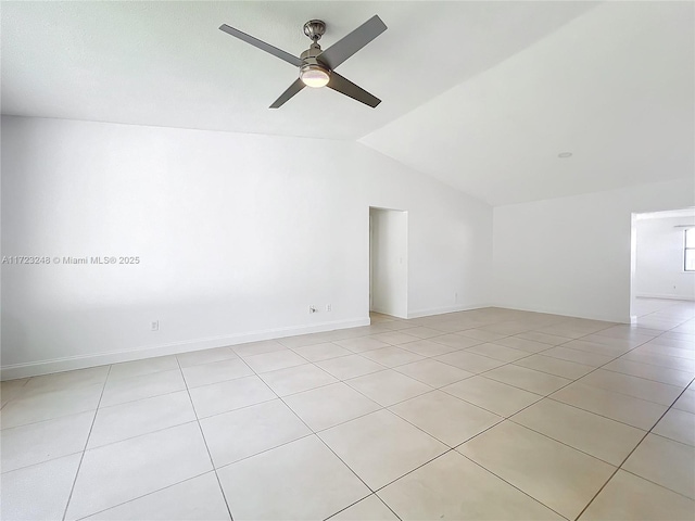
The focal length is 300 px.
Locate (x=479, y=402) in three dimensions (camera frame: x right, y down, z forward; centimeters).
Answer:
(114, 123, 260)

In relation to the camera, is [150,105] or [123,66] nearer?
[123,66]

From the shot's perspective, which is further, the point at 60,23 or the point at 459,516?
the point at 60,23

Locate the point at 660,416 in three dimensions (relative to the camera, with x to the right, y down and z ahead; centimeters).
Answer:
(247, 123, 236)

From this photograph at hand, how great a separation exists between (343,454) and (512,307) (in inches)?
268

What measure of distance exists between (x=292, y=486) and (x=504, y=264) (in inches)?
290

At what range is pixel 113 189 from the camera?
3656 mm

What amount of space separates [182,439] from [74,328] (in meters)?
2.49

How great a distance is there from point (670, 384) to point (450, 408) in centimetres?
237

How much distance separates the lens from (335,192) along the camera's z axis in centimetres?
515

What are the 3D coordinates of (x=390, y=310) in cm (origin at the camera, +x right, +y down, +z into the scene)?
(93, 110, 652)

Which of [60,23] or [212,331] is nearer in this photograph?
[60,23]

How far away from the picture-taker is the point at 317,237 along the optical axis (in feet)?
16.4

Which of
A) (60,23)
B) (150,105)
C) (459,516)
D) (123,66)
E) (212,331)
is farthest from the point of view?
(212,331)

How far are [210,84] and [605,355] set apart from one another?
560 cm

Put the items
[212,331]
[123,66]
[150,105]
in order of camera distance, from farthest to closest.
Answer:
[212,331] → [150,105] → [123,66]

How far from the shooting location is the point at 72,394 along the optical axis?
2.86 metres

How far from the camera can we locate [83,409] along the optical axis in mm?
2570

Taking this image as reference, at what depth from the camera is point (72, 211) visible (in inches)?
137

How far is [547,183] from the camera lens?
5934 mm

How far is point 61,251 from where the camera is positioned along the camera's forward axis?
345cm

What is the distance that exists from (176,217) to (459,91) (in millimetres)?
3924

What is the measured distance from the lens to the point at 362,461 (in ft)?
6.09
